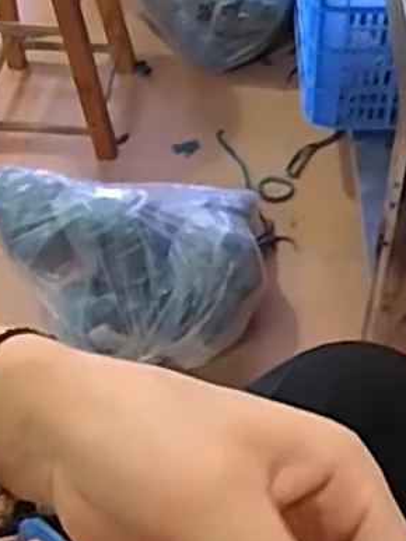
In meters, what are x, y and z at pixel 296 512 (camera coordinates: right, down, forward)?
(0.024, 0.062, 0.227)

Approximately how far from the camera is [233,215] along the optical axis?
4.106ft

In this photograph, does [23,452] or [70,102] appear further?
[70,102]

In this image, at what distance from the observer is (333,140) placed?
60.89 inches

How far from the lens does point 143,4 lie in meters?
1.743

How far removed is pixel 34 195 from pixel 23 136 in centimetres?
44.4

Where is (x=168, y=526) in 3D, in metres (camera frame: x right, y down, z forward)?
(-0.008, 0.060, 0.207)

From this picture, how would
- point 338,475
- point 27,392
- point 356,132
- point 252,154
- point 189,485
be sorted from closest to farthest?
1. point 189,485
2. point 338,475
3. point 27,392
4. point 356,132
5. point 252,154

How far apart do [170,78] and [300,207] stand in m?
0.460

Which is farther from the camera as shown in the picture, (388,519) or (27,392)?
(27,392)

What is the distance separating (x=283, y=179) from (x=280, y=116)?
0.167 meters

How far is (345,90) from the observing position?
1283 mm

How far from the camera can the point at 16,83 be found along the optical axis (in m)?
1.686

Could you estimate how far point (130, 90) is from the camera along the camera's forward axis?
1.656 meters

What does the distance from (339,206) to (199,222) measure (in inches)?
13.30

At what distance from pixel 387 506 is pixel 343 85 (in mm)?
1122

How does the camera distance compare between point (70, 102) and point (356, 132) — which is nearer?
point (356, 132)

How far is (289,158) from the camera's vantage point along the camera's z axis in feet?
5.227

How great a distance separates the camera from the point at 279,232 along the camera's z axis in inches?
56.87

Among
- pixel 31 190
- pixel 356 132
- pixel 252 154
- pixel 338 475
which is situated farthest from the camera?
pixel 252 154

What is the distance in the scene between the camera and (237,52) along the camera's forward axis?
1622mm

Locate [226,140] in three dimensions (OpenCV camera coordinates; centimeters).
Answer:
(4.5, -25.4, 157.5)

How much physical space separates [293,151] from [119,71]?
0.399 metres
